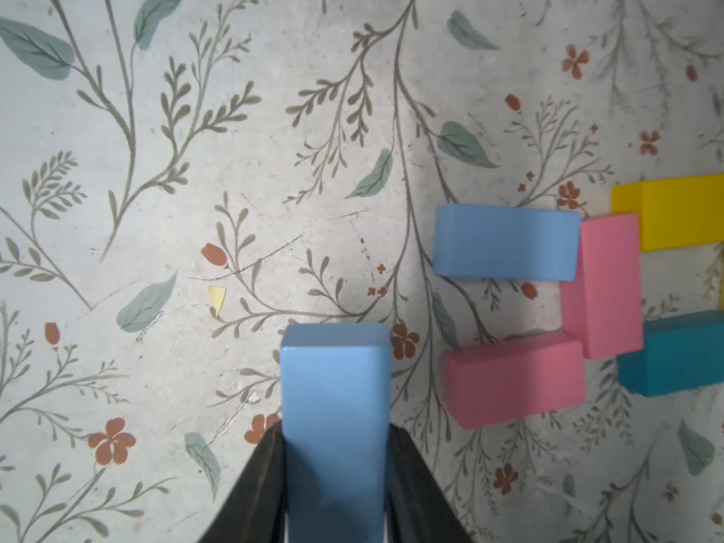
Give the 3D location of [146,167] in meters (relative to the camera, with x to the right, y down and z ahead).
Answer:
(-0.088, -0.039, 0.120)

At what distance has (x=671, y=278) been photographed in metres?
0.17

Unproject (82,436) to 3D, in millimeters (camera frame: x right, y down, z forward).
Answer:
(-118, 65, 125)

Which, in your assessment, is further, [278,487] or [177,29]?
[177,29]

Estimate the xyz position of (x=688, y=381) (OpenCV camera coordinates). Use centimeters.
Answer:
(15.8, 5.0, 16.4)

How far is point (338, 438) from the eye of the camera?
82 millimetres

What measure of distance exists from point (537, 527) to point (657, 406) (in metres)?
0.09

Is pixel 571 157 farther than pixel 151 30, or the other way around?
pixel 571 157

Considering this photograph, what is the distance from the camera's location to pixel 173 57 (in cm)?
11.9

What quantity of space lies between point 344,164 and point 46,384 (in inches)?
5.96

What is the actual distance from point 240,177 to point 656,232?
0.618 feet

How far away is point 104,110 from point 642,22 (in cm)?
24.6

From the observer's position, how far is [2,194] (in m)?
0.11

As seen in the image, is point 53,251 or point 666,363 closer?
point 53,251

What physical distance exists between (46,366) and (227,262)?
0.08m

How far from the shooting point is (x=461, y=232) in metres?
0.13

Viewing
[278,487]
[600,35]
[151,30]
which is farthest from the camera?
[600,35]

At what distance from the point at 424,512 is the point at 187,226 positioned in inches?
4.82

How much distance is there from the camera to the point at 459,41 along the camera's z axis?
5.55 inches

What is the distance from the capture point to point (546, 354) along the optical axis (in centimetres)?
14.8

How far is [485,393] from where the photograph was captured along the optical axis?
0.469ft

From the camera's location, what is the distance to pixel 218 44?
122mm

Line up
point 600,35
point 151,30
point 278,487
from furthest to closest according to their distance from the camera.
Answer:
point 600,35 → point 151,30 → point 278,487
